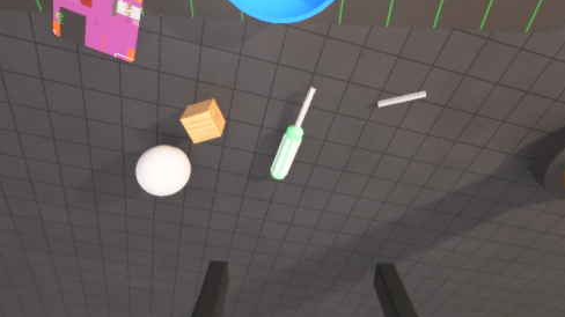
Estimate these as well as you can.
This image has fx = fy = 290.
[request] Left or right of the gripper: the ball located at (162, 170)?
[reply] Left
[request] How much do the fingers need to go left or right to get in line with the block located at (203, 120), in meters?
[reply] Left: 0.068 m
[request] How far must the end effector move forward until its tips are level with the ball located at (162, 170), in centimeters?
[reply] ~10.9 cm
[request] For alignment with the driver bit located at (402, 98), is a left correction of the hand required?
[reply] No
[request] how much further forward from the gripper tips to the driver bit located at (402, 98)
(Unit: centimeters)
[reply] ~13.2 cm
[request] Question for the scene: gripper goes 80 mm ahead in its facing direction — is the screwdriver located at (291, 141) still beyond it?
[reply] Yes
